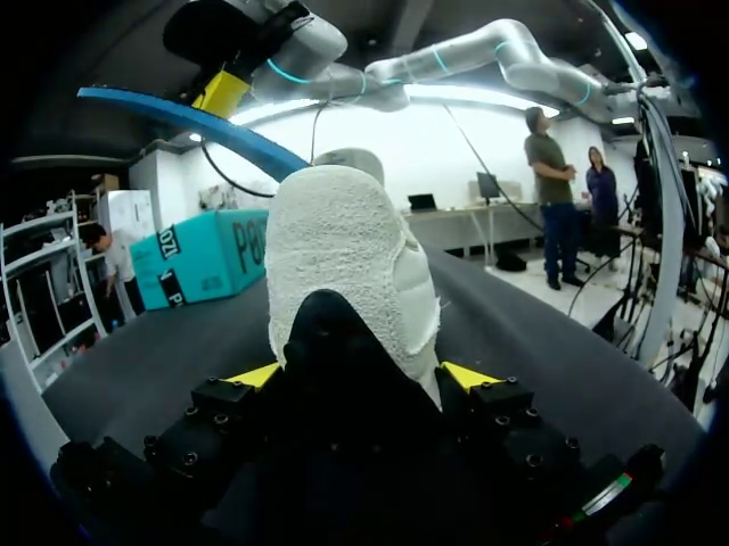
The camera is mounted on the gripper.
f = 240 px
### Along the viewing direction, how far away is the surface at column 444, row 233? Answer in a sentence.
Its depth is about 3.27 metres.

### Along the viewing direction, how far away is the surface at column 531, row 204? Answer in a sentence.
Its depth is about 2.92 metres.

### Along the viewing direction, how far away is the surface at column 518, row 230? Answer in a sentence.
Its depth is about 3.25 metres.

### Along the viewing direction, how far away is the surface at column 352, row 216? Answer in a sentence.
Its depth is about 0.09 metres.

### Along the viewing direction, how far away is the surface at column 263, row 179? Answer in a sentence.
Its depth is about 2.83 metres.

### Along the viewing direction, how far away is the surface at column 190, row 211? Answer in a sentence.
Its depth is about 2.90 metres.

